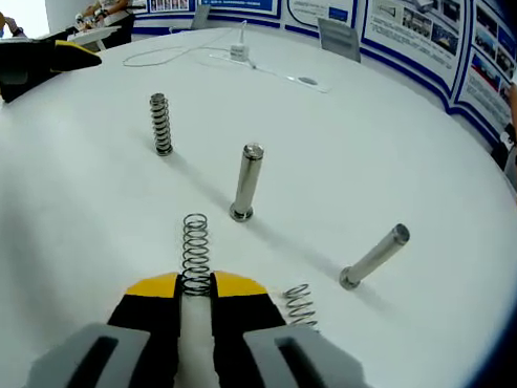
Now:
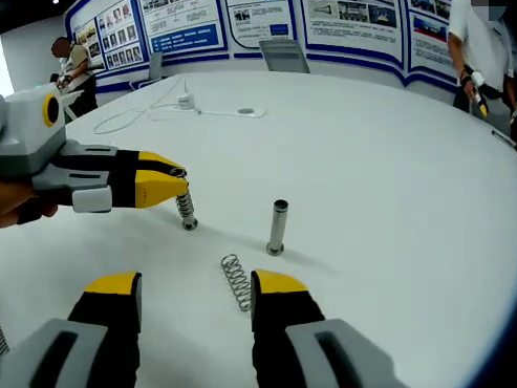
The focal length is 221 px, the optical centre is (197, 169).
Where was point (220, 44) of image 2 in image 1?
[273, 12]
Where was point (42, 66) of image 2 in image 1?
[81, 0]
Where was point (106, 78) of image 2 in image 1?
[146, 20]
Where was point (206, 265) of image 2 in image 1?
hidden
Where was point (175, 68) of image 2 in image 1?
[221, 24]
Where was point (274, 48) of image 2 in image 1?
[328, 31]
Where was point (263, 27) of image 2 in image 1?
[322, 7]
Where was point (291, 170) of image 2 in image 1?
[366, 167]
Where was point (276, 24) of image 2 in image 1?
[336, 8]
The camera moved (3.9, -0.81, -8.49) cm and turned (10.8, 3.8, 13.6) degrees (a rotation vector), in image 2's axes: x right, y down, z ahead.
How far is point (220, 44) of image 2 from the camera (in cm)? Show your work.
Same point in image 1: (273, 12)
Lens distortion: too large to triangulate
Estimated depth ≈ 210.7 cm
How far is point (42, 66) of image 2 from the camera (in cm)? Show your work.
Same point in image 1: (81, 0)
Lens distortion: too large to triangulate
Estimated depth ≈ 329.1 cm
